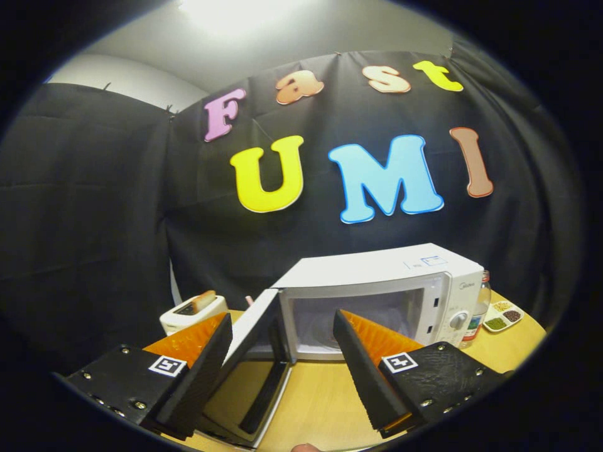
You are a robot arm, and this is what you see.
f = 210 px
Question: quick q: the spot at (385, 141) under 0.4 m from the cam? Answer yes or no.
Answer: no

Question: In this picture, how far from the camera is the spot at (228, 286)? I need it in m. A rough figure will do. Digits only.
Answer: 0.78

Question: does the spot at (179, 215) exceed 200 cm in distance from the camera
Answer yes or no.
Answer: no

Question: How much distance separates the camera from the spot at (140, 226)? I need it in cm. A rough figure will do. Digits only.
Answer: 70

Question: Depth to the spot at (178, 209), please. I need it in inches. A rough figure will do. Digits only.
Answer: 33

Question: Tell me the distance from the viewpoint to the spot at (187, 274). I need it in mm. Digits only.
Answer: 825

